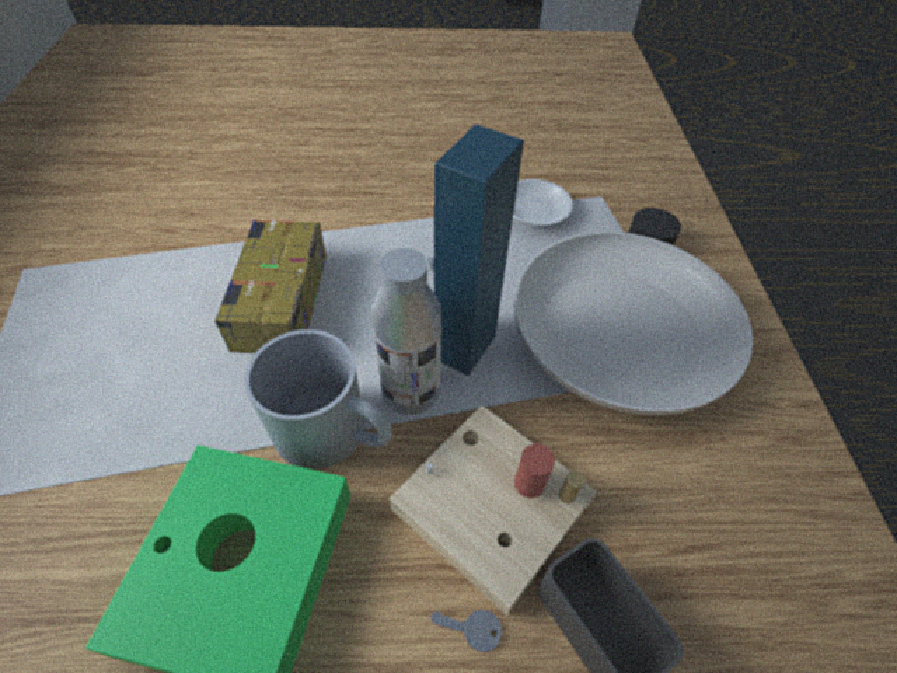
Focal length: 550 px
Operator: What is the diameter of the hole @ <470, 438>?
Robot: Approx. 1.3 cm
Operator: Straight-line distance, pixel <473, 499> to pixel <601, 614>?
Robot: Approx. 10.9 cm
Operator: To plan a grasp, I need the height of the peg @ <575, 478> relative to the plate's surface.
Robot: Approx. 2.8 cm
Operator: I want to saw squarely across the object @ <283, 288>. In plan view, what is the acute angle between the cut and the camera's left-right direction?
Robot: Approx. 0°
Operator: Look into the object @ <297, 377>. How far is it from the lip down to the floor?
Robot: Approx. 7.5 cm
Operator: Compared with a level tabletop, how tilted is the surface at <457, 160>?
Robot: Approx. 0°
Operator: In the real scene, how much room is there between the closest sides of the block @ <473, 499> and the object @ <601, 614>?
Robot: Approx. 0.5 cm
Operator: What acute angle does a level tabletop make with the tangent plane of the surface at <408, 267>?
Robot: Approx. 0°
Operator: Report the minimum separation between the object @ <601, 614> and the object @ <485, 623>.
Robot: Approx. 3.1 cm
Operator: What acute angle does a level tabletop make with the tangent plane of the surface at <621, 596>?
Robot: Approx. 88°
